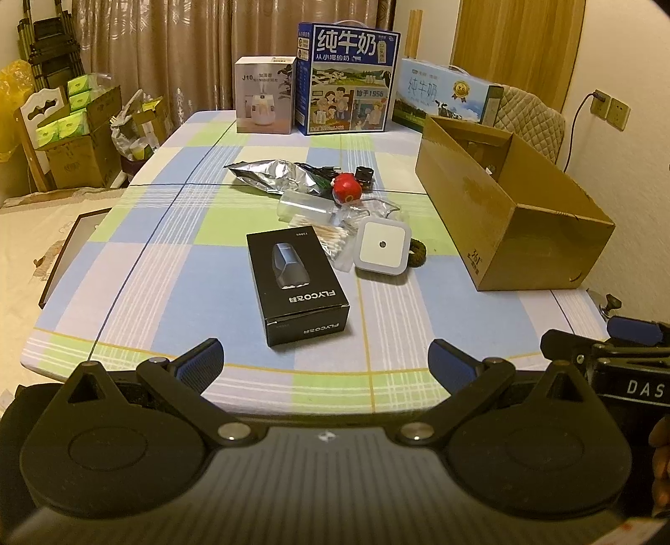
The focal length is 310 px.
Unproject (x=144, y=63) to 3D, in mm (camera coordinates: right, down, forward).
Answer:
(-1052, -1158, 1203)

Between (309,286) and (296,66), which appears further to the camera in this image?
(296,66)

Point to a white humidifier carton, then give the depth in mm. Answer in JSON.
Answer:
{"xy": [266, 97], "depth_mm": 619}

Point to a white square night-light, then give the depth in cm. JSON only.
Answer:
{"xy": [383, 247], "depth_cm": 36.2}

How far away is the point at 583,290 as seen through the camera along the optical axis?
39.1cm

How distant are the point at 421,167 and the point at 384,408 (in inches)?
18.28

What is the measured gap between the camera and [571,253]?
1.100 ft

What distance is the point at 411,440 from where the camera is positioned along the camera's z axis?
58mm

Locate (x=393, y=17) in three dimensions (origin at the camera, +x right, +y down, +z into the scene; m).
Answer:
(0.306, -1.289, 1.179)

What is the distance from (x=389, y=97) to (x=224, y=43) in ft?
3.704

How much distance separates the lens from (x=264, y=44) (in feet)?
4.226

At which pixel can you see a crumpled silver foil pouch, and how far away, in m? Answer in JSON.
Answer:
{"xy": [272, 174], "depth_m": 0.483}

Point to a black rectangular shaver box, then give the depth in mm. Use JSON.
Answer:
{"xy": [297, 285], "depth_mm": 293}

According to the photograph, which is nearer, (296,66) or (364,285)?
(364,285)

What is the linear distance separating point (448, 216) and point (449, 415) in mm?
433

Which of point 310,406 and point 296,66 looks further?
point 296,66

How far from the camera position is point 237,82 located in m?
0.590

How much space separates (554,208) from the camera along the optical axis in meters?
0.443

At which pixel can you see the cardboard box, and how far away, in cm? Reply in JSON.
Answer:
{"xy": [515, 210], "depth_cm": 28.8}

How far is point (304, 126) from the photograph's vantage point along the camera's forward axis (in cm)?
68.3

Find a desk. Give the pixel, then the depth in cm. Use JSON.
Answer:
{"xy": [167, 260], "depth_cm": 36.2}

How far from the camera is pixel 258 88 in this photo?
0.604m

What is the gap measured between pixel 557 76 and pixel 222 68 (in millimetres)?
1544
